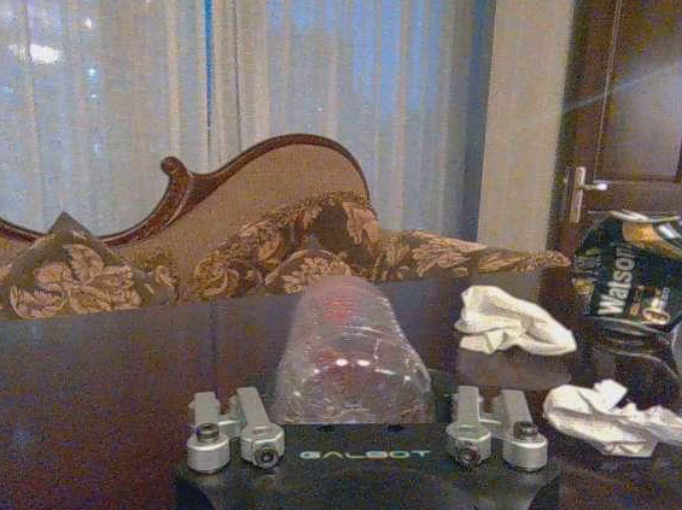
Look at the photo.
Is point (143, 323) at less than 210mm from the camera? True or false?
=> false
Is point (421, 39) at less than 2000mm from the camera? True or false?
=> false
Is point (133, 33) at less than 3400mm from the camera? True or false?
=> true
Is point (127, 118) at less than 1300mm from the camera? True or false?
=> false
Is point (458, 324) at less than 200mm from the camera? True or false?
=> false
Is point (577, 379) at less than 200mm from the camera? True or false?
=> false
